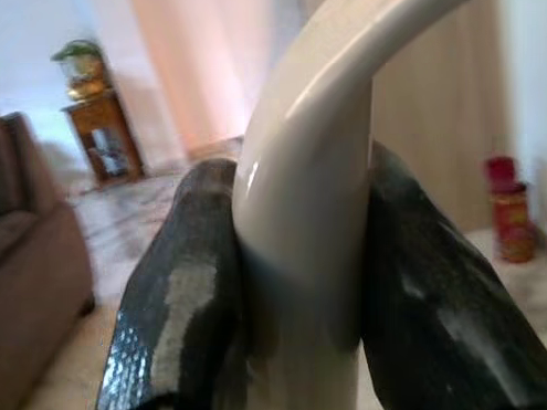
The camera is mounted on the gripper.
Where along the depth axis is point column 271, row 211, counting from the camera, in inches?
2.5 inches.

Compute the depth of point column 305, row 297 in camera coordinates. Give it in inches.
2.8 inches.

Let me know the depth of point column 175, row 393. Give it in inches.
3.5 inches.

